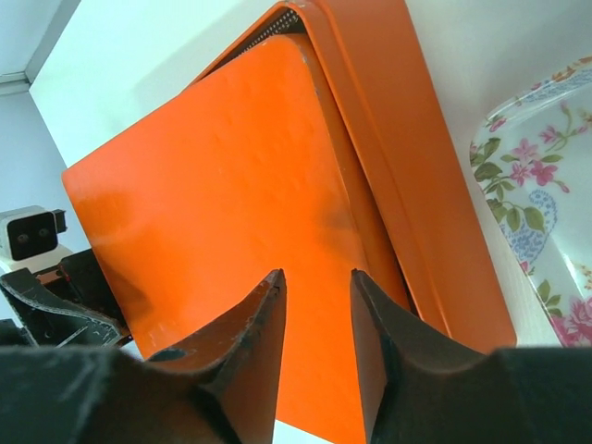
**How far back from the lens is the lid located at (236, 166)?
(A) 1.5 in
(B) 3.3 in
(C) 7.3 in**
C

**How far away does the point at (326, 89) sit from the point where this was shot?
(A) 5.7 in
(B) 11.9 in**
A

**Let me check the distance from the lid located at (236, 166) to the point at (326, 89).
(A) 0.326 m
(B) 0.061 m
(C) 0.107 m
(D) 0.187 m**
B

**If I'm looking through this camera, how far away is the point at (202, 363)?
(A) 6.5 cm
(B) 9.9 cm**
A

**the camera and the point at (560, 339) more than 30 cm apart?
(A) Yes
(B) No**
B

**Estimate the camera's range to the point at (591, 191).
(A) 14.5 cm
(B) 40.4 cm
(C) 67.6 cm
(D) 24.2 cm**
A

